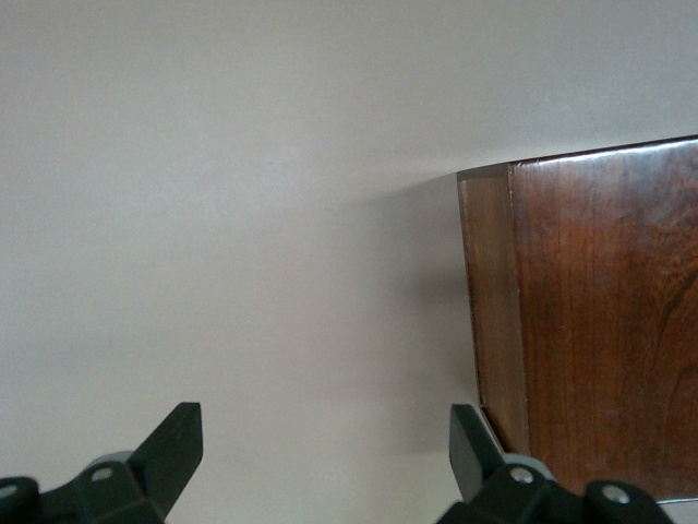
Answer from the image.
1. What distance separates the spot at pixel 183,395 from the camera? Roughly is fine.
64 cm
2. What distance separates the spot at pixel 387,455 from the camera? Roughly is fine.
64 cm
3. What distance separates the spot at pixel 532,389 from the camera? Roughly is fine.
39 cm
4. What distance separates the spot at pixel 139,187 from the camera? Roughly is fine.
59 cm
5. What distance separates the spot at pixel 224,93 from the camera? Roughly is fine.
56 cm
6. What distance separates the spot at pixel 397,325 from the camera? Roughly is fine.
61 cm
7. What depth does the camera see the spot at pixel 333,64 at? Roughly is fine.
55 cm
